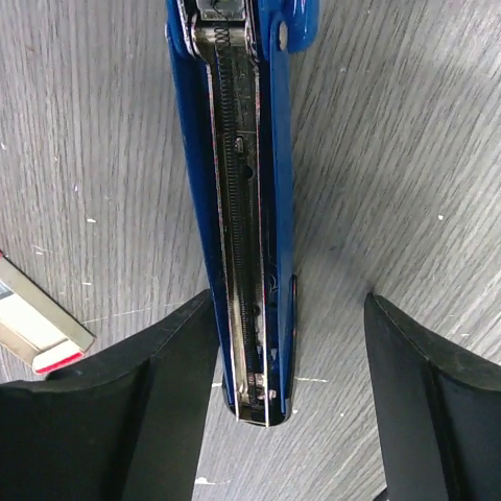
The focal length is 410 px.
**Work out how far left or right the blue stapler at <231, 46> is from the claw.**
1.2 centimeters to the left, roughly.

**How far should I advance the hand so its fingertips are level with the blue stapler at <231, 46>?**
Approximately 0.6 centimeters.

